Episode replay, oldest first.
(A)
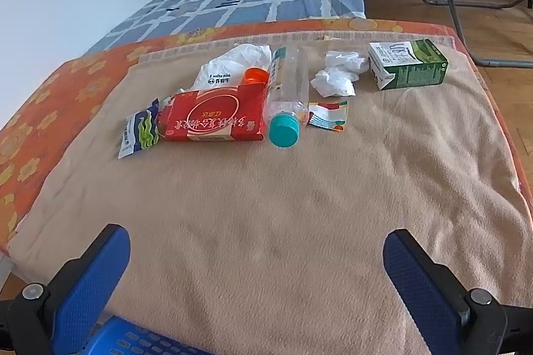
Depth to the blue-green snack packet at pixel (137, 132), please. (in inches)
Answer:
17.1
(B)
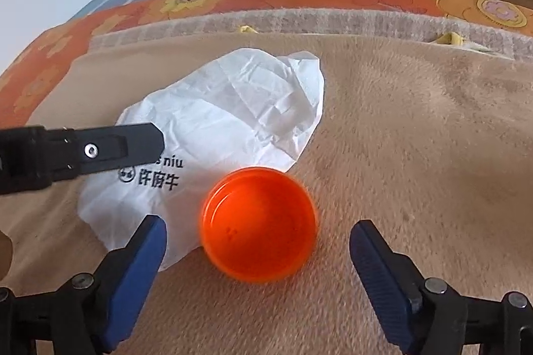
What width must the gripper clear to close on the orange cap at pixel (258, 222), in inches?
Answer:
1.9
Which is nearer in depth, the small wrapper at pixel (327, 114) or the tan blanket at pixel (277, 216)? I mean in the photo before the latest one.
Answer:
tan blanket
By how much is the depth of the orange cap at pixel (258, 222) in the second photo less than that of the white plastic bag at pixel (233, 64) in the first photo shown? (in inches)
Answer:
14.2
